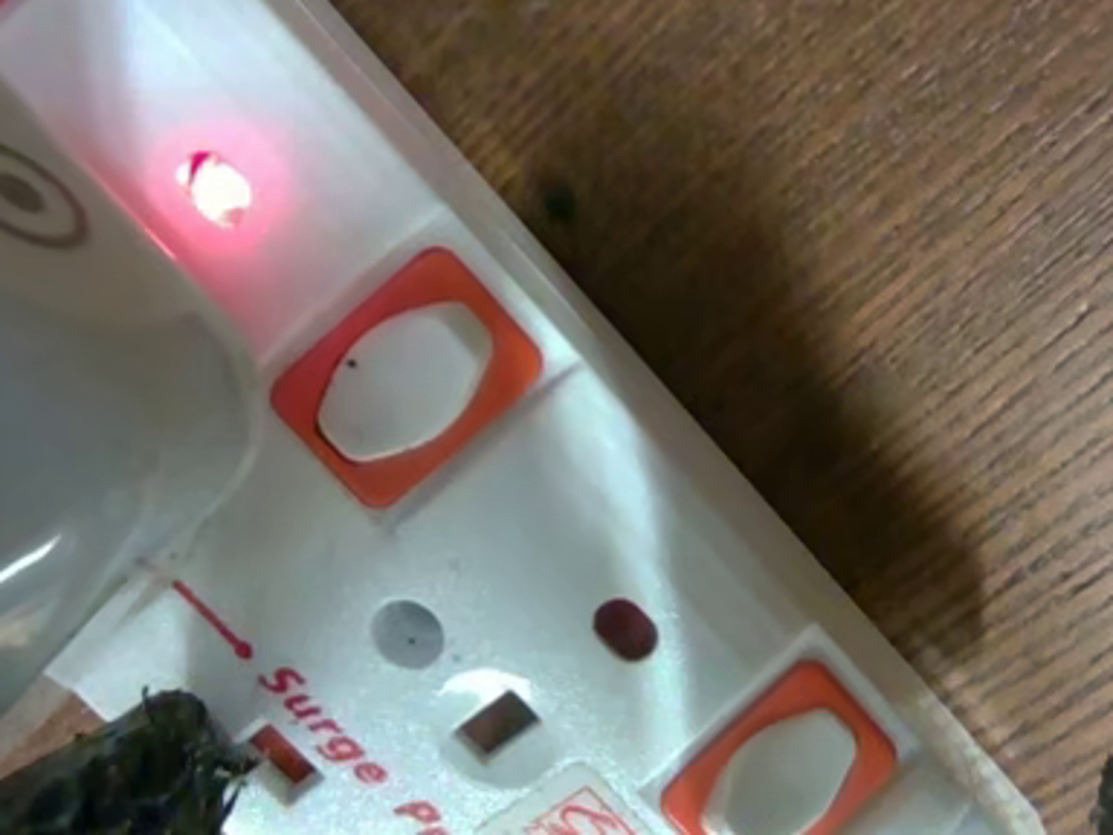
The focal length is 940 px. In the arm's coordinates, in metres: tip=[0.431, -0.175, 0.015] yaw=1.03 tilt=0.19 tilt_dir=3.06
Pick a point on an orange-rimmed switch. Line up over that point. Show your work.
Orange-rimmed switch: pixel (795, 766)
Where the gripper would land: (673, 748)
Gap right in the image ≈ 0.013 m
Gap up in the image ≈ -0.002 m
Image right, in the arm's axes = (cos(yaw), sin(yaw)) = (cos(1.03), sin(1.03)) = (0.515, 0.857)
Image up, in the arm's axes = (-sin(yaw), cos(yaw)) = (-0.857, 0.515)
Move = gap right · image right + gap up · image up = 0.013 · (0.515, 0.857) + (-0.002) · (-0.857, 0.515) = (0.008, 0.010) m
New position = tip + move = (0.431, -0.175) + (0.008, 0.010) = (0.439, -0.165) m
Length of the move = √(0.008² + 0.010²) = 0.013 m
Already lined up (within 0.02 m)? 0.013 < 0.02, so yes
